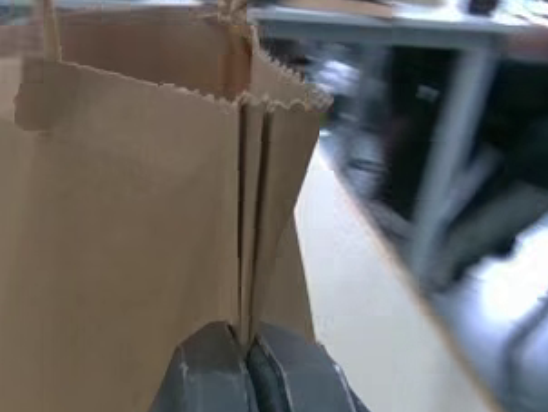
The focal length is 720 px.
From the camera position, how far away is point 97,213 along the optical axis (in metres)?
0.115

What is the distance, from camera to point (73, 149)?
0.119 m

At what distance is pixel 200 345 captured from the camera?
0.254 feet

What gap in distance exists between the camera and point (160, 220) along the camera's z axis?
0.105 metres

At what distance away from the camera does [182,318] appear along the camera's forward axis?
3.97 inches

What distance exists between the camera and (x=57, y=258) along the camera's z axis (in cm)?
12.2

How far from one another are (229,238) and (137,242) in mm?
24

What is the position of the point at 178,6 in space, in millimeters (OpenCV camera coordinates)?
(-31, -63, 232)

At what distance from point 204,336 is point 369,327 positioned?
1.115 ft

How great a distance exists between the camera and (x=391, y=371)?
1.235 feet

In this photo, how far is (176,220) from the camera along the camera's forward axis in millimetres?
102

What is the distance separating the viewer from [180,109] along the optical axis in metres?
0.102

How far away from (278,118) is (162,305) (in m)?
0.034

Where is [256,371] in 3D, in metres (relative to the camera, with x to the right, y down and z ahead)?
(-0.002, 0.018, 0.078)

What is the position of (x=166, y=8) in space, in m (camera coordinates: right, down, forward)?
(-0.035, -0.063, 0.234)
